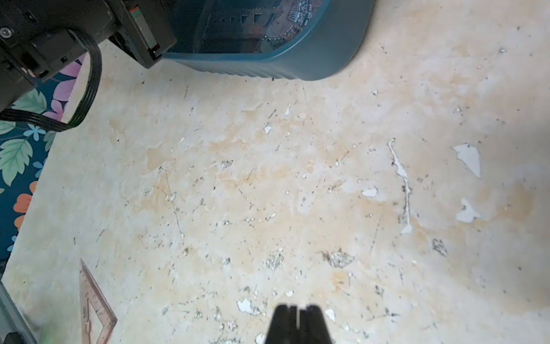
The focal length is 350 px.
Between the surface at (197, 160) and the surface at (30, 6), what's the distance?
Answer:
199 millimetres
So how far is the surface at (128, 99) from the surface at (518, 166)?
Answer:
454 millimetres
What's the distance from my viewpoint to the surface at (461, 39)?
Answer:
206 millimetres
what is distance between the surface at (382, 185) and the surface at (123, 333)
Answer:
297 millimetres
What distance is the surface at (123, 333) from the camera at?
Answer:
371 millimetres
